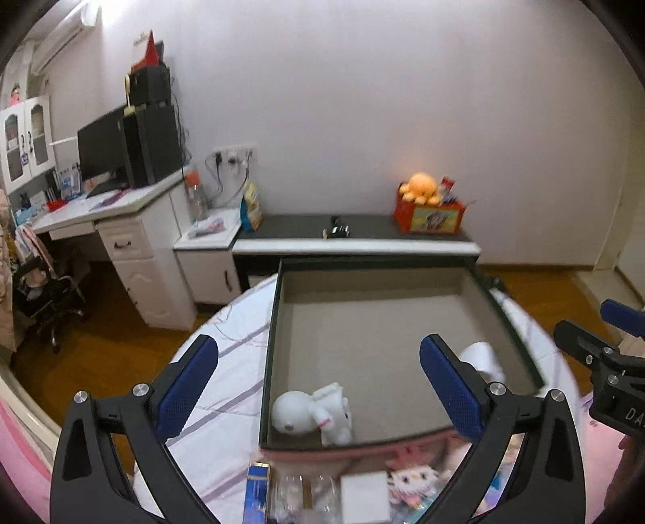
**Could you estimate how far the point at <293, 388> is from the camera? A rough figure will do.**
0.23 m

**Could you estimate how far the point at <186, 236> is from the camera? A rough figure will do.**
1.08 m

**Could you estimate how far the point at <354, 144> is from the camera? A rough figure will do.**
1.11 m

**Could you estimate how far the point at <470, 223> is from the camera? A rough figure will do.**
1.33 m

**Could you estimate how far the point at <232, 242> is from the camera? A rough figure will do.**
1.05 m

**Could you estimate how far the point at <480, 156> is from the camera? A rough figure will do.**
1.08 m

**Compute the depth of the point at <331, 275> in camera coordinates. A rough figure will do.**
0.33 m

**Compute the norm of the vector from the point at <470, 223> to the point at <232, 242>. A rough figure will do.**
1.38 m

